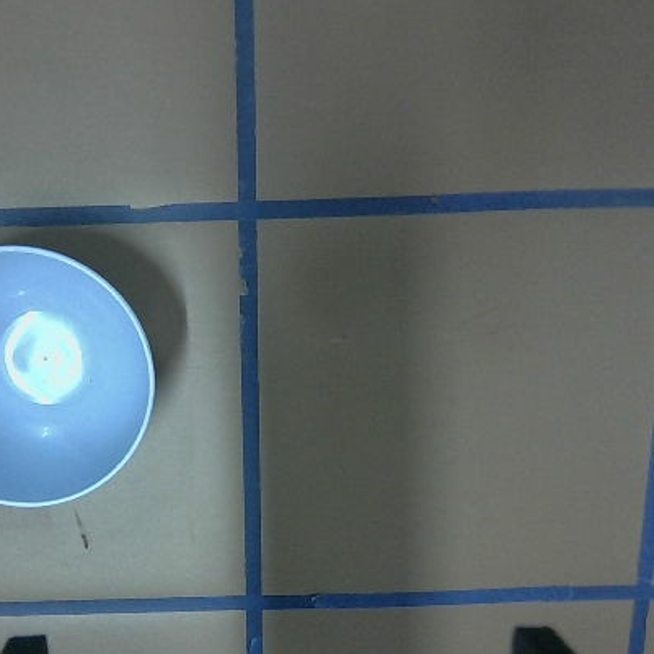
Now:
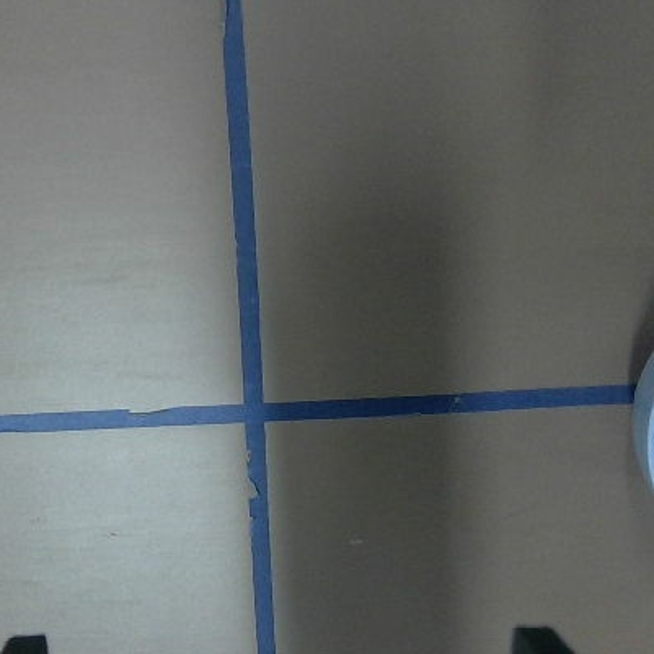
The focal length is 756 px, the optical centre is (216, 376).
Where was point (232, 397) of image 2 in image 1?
[227, 194]
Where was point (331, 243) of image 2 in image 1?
[323, 45]
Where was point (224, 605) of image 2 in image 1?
[213, 402]
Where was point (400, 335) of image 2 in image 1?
[383, 136]
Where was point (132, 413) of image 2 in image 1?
[133, 209]
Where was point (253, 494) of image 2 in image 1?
[244, 291]
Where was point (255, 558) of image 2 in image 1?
[243, 355]
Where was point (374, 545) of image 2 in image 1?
[354, 343]
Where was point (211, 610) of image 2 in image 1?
[200, 407]
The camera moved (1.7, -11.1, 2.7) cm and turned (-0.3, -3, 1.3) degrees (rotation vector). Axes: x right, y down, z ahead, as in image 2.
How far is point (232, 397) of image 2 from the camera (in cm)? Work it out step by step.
Match in image 1: (227, 194)
Lens distortion: small
Corrected for the turn = (227, 194) rotated by (0.3, 3, -1.3) degrees = (262, 189)
Parallax in y = 189 - 397 = -208 px
Pixels from centre = 189 - 376 = -187 px
Depth = (focal length · move down - pixels from centre · move ahead) / parallax = (756 · (-11.1) - (-187) · 2.7) / (-208) = (-8391.6 - (-504.9)) / (-208) = -7886.7 / (-208) = 37.9 cm
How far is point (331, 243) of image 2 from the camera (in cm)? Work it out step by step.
Match in image 1: (323, 45)
Lens distortion: small
Corrected for the turn = (323, 45) rotated by (0.3, 3, -1.3) degrees = (356, 35)
Parallax in y = 35 - 243 = -208 px
Pixels from centre = 35 - 376 = -341 px
Depth = (focal length · move down - pixels from centre · move ahead) / parallax = (756 · (-11.1) - (-341) · 2.7) / (-208) = (-8391.6 - (-920.7)) / (-208) = -7470.9 / (-208) = 35.9 cm
